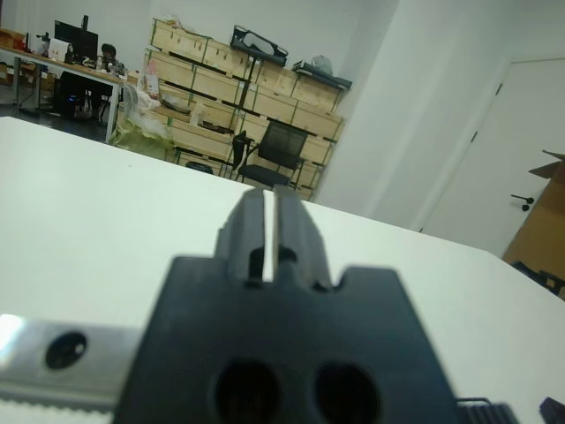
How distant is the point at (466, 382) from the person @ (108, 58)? 395 cm
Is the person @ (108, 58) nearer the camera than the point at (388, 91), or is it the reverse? the point at (388, 91)
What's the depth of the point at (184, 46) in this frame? 269 cm
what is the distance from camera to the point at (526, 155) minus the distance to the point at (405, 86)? -48 cm
